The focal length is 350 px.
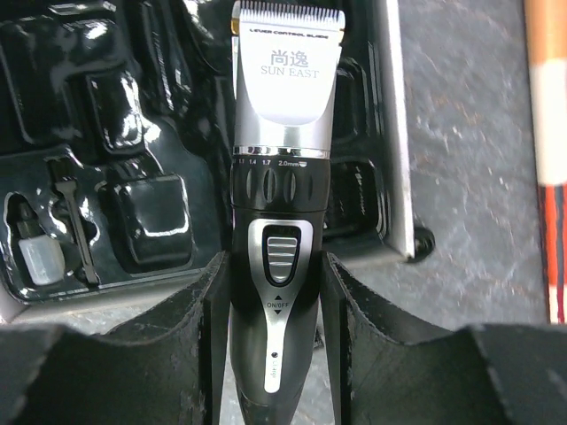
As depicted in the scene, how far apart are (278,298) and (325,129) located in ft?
0.215

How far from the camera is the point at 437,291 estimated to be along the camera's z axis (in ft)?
0.995

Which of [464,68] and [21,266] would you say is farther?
[464,68]

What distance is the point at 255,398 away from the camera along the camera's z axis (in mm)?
143

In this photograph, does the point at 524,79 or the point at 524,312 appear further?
the point at 524,312

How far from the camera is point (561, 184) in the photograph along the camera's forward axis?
270 mm

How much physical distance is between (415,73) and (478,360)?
0.273 metres

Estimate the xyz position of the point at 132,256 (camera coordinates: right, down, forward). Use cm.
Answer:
(-10.0, 2.9, 23.0)

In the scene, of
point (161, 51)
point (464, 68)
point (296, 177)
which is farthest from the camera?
point (464, 68)

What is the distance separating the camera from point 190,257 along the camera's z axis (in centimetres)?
23.2

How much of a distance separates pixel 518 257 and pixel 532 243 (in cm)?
1.6

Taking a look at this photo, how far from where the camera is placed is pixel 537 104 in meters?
0.263

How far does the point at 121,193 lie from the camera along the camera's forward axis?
22.0 centimetres

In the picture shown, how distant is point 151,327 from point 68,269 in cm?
18.4

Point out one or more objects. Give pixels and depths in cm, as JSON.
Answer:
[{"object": "black tray", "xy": [145, 212], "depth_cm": 22.7}, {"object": "clipper", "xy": [283, 176], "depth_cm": 12.3}]

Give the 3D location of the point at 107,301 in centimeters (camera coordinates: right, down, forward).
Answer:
(-11.4, 5.8, 22.5)

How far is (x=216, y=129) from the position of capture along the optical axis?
21.4cm

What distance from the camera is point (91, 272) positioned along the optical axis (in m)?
0.222
